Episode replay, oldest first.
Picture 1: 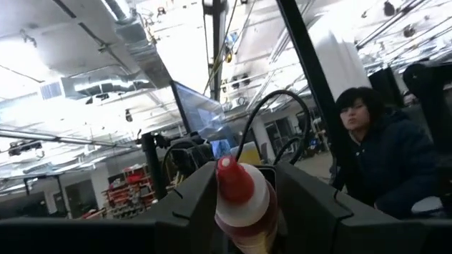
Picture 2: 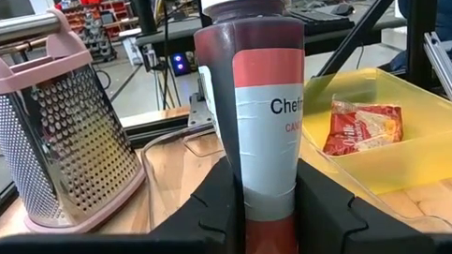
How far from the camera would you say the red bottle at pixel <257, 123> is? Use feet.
0.3 feet

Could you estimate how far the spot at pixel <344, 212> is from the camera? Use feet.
0.2 feet

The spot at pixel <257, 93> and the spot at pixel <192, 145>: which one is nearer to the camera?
The spot at pixel <257, 93>

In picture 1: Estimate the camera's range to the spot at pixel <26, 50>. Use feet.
8.8 feet

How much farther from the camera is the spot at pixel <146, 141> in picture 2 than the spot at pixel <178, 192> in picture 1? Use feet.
1.6 feet

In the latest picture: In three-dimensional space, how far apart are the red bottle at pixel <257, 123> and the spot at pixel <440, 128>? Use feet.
1.3 feet

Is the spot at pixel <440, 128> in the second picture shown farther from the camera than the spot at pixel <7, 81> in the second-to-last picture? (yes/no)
No

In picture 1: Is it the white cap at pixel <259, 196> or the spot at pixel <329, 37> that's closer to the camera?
The white cap at pixel <259, 196>

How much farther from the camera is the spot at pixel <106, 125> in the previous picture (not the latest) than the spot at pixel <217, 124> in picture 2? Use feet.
14.9 feet

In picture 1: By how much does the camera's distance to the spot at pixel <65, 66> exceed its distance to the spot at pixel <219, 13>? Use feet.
3.4 feet

